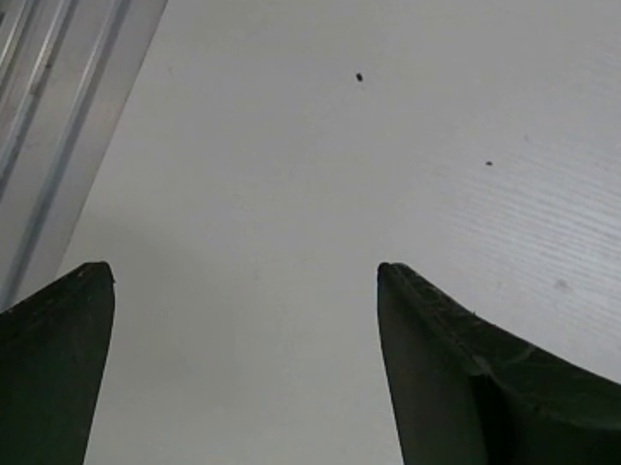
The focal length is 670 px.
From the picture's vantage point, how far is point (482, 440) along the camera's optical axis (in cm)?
7.7

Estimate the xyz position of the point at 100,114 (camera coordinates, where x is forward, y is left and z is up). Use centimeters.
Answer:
(37.2, 12.0, 6.7)

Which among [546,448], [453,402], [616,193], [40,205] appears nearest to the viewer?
[546,448]

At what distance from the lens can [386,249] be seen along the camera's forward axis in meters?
0.353

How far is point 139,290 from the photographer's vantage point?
0.359m

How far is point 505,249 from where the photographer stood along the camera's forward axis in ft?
1.149

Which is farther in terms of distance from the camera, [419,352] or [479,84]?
[479,84]

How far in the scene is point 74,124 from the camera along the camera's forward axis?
1.234 ft

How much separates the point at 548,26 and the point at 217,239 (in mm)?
205

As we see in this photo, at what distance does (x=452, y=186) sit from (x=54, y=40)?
245 millimetres

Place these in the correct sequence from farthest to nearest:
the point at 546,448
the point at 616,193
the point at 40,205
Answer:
the point at 40,205
the point at 616,193
the point at 546,448

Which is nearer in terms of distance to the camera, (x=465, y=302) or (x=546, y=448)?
(x=546, y=448)

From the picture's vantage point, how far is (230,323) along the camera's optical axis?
0.356 metres

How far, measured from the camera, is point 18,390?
0.092m

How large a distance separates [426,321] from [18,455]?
63 mm

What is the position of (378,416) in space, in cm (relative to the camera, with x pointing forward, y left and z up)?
(35.2, -3.4, -9.4)

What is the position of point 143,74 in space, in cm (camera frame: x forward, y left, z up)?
(36.1, 9.2, 8.7)

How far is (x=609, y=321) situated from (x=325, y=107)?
0.592 ft

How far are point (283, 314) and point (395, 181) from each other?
0.091 metres

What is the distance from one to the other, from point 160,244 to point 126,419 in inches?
3.76

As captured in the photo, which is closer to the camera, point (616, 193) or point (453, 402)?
point (453, 402)

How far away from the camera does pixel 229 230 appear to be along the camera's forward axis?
14.05 inches

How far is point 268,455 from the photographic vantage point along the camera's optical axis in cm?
35.4
